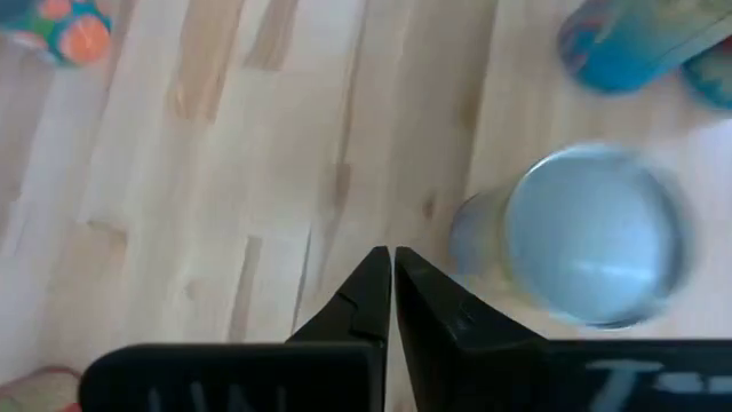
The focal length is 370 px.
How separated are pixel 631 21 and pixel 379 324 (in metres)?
0.215

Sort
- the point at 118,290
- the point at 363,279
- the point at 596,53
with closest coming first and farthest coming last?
the point at 363,279, the point at 596,53, the point at 118,290

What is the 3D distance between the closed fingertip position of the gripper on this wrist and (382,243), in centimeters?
16.1

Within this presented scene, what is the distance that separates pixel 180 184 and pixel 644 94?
33.0 centimetres

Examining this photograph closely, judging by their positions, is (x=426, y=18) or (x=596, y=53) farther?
(x=426, y=18)

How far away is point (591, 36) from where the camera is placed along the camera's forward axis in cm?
21.4

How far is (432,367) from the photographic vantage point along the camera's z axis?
0.069 metres

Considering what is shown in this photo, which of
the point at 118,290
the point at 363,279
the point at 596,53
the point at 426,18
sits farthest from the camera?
the point at 426,18

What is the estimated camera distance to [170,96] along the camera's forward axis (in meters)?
0.287

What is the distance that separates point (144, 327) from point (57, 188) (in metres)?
0.126

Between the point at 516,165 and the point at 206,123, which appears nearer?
the point at 516,165

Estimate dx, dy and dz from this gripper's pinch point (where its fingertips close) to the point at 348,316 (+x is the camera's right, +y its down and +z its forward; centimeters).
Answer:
(-1.4, 0.1, -4.3)

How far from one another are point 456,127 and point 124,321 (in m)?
0.280

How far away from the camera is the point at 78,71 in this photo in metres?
0.291

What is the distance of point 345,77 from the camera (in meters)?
0.289

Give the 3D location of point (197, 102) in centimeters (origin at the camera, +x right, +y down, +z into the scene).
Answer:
(-13.0, -8.0, 28.6)

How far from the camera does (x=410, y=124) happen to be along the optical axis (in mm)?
284

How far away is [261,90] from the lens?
288mm

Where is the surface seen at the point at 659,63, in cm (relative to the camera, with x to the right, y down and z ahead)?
(16.3, -7.9, 20.3)

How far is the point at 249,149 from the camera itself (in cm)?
28.1

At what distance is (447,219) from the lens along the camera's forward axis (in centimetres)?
27.3

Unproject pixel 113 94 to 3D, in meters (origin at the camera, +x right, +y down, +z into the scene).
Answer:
(-0.197, -0.087, 0.287)

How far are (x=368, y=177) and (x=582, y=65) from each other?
15.7 centimetres

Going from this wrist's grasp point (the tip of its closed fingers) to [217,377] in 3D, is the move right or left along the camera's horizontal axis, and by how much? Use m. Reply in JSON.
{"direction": "left", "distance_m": 0.025}

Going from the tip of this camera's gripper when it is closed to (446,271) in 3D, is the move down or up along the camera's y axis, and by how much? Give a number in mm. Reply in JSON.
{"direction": "down", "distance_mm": 29}

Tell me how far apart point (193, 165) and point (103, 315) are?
124 mm
